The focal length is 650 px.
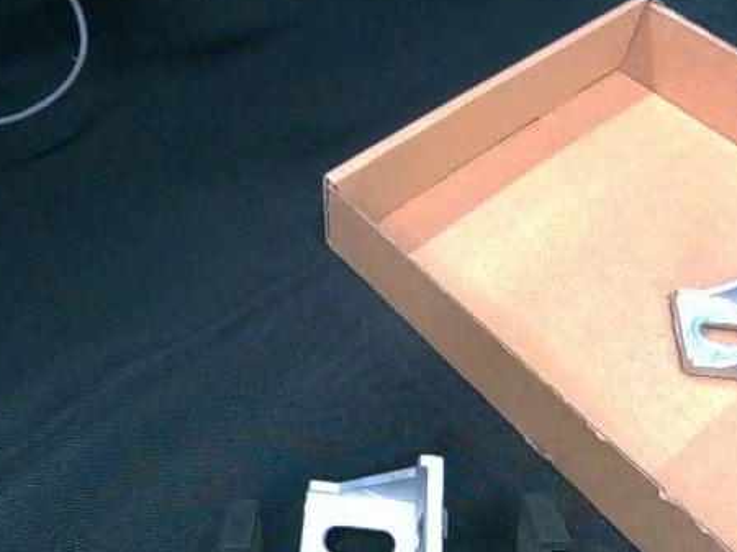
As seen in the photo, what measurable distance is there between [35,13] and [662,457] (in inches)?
14.86

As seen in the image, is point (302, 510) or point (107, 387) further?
point (107, 387)

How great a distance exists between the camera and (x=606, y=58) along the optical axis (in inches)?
13.12

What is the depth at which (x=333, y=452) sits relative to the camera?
0.221 m

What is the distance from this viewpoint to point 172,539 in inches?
7.92

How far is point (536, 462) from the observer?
0.224m

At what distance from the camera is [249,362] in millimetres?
240

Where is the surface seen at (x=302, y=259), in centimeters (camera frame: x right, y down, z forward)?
(-2.8, -0.7, 26.9)

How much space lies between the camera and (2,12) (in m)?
0.351

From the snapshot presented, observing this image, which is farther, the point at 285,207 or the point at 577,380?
the point at 285,207

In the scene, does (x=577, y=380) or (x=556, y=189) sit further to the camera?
(x=556, y=189)

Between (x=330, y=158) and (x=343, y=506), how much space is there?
0.164 meters

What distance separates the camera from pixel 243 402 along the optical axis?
0.230 m

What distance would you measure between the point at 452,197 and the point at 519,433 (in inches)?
4.38

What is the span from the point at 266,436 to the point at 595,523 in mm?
114

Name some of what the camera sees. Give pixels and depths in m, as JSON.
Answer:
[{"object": "angle iron", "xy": [374, 533], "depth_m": 0.206}]

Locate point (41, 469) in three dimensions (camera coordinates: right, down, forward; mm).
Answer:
(-111, 66, 211)

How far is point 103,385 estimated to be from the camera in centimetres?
23.0
